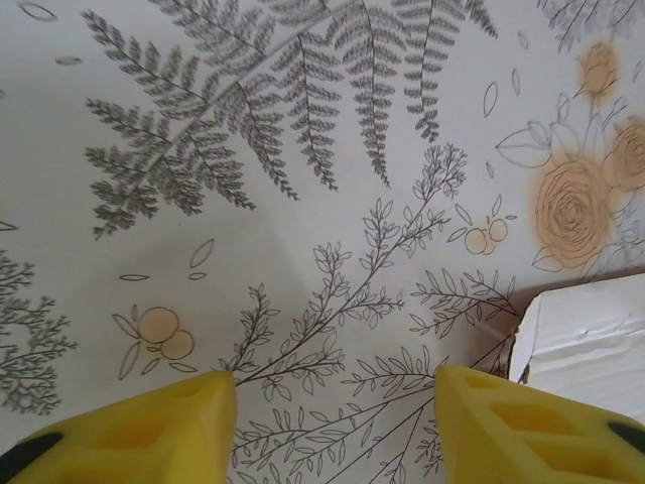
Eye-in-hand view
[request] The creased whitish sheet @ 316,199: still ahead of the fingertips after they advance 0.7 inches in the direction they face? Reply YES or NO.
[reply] YES.
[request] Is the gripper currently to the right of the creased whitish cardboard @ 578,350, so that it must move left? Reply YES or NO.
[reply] NO.
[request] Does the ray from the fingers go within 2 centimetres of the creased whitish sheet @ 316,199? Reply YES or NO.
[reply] NO.
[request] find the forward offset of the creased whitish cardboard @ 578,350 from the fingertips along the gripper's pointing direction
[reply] Around 54 millimetres.
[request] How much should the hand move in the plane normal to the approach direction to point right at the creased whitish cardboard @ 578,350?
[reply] 100 millimetres right, then 36 millimetres down.
